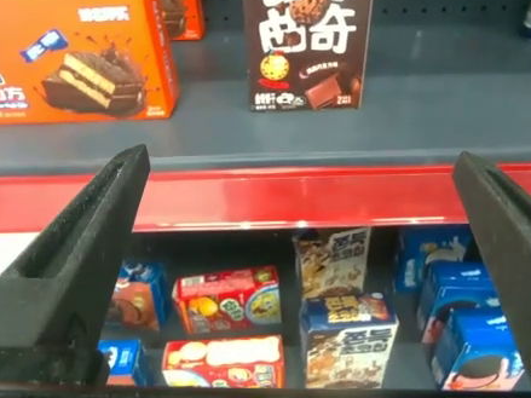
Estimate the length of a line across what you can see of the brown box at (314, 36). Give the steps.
Real size ≈ 8.8 cm
Edges: (247, 36), (368, 36)
Size in pixels = 368 - 247 = 121 px
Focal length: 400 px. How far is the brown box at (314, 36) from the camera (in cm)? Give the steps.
Distance from the camera = focal length · real size / size in pixels = 400 · 8.8 / 121 = 29.1 cm
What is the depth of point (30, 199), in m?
0.28
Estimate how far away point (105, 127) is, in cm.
31.9
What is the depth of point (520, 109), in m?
0.32
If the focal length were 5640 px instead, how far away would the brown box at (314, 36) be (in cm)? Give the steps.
Distance from the camera = focal length · real size / size in pixels = 5640 · 8.8 / 121 = 410.2 cm
